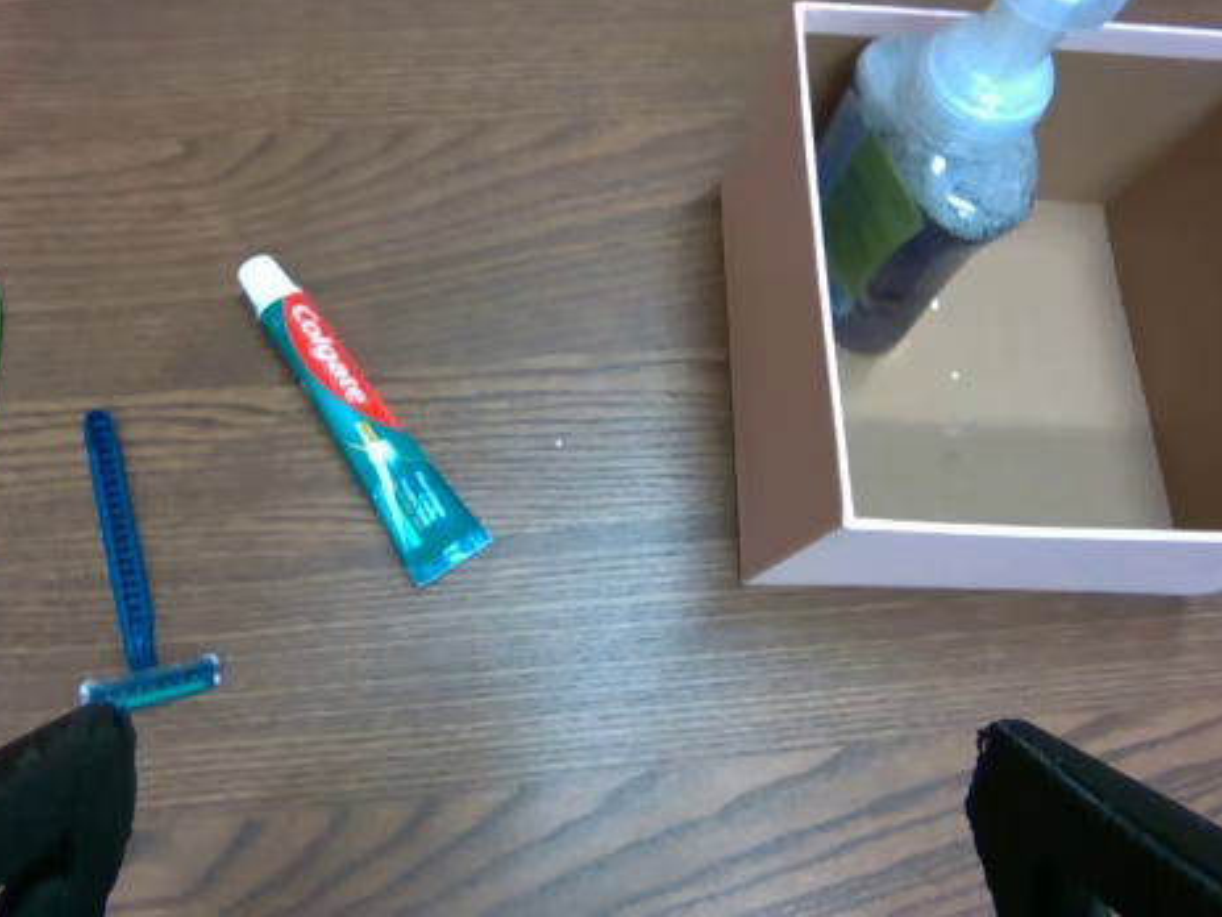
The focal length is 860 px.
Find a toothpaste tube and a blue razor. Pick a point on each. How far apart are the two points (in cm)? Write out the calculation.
Toothpaste tube: pixel (435, 530), depth ≈ 31.5 cm
Blue razor: pixel (154, 683), depth ≈ 29.8 cm
Difference in the image plane ≈ 11.0 cm
Depth difference = 31.5 − 29.8 = 1.7 cm
Total distance = √(difference in the image plane² + depth difference²) = √(11.0² + 1.7²) = 11.1 cm
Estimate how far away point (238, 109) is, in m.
0.383
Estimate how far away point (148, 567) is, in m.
0.316
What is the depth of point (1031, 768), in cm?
8.4
